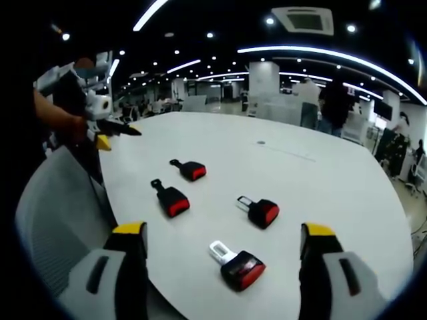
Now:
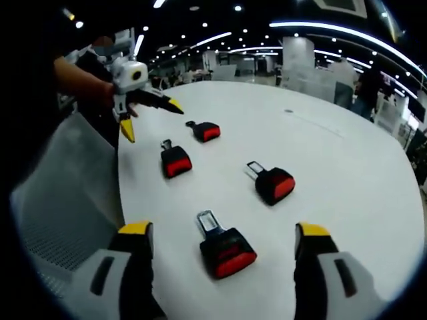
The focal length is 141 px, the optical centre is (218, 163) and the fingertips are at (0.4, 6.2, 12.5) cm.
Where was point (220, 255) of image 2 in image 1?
[239, 272]
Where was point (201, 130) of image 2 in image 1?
[188, 170]
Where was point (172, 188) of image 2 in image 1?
[176, 226]
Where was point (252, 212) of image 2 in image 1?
[250, 236]
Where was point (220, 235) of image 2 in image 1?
[235, 257]
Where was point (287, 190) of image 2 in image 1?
[274, 215]
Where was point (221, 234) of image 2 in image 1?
[236, 256]
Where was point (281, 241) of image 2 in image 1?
[278, 254]
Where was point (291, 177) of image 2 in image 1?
[276, 205]
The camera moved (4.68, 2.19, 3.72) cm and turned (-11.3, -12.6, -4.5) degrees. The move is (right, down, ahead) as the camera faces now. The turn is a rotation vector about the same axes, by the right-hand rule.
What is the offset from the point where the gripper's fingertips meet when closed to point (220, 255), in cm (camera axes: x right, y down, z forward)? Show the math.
In image 1: (239, 272)
Lens distortion: too large to triangulate
Depth ≈ 11.1 cm
Right of the camera ≈ 0.2 cm
Down from the camera ≈ 8.6 cm
From the fingertips = (right, down, depth) - fingertips = (0.2, 8.6, 11.1) - (0.4, 6.2, 12.5) = (-0.2, 2.4, -1.4) cm
Would the fingertips close on that exact spot? no
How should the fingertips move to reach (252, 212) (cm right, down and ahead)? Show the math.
In image 1: (250, 236)
Lens distortion: large, but it has little effect on this depth
Without the rotation = (250, 236) rotated by (11.3, 12.6, 4.5) degrees = (276, 211)
Parallax in x = 276 - 252 = 24 px
Pixels from centre = 276 - 218 = 58 px
Depth = (focal length * move right - pixels from centre * move ahead) / parallax = (141 * 4.68 - 58 * 3.72) / 24 = (659.88 - 215.76) / 24 = 444.12 / 24 = 18.5 cm
Right of the camera ≈ 4.8 cm
Down from the camera ≈ 6.8 cm
From the fingertips = (right, down, depth) - fingertips = (4.8, 6.8, 18.5) - (0.4, 6.2, 12.5) = (4.4, 0.6, 6.0) cm
Would the fingertips close on that exact spot? no
